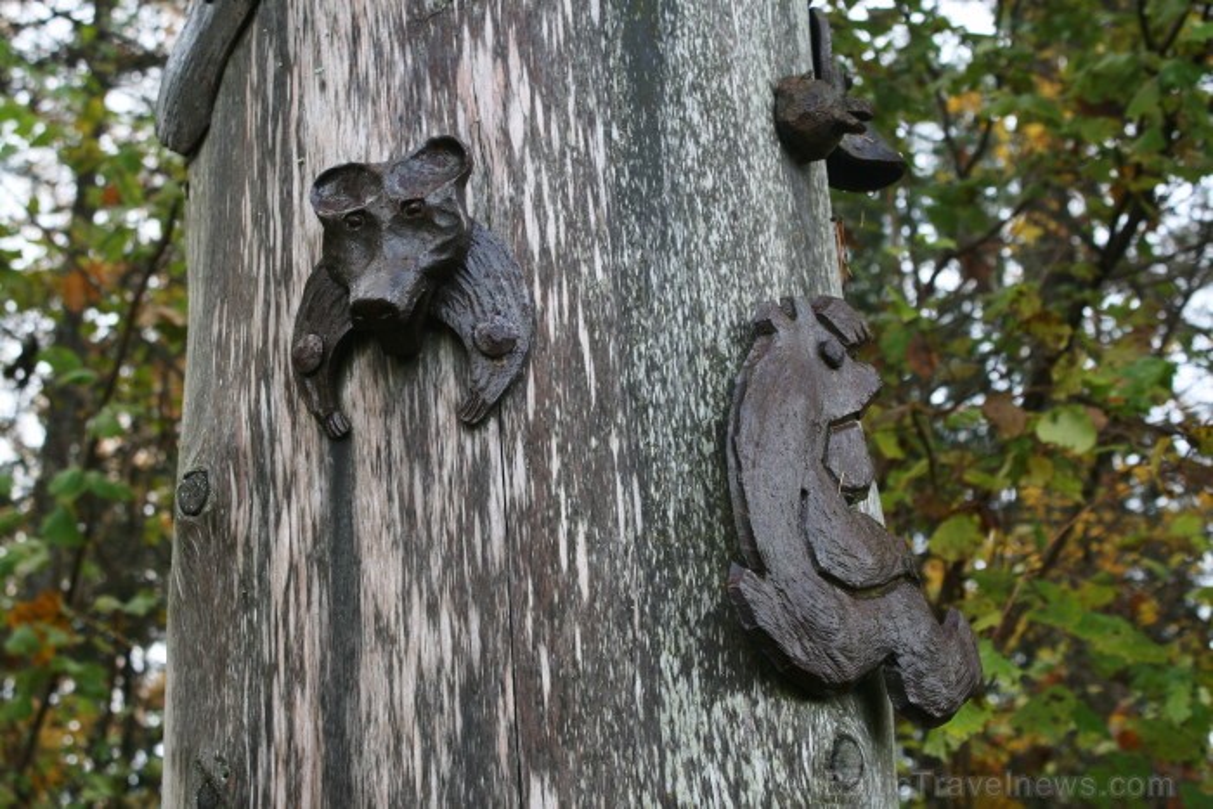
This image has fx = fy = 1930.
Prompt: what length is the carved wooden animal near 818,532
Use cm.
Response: 26.0 centimeters, roughly.

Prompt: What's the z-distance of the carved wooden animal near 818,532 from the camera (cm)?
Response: It's roughly 114.6 centimeters from the lens.

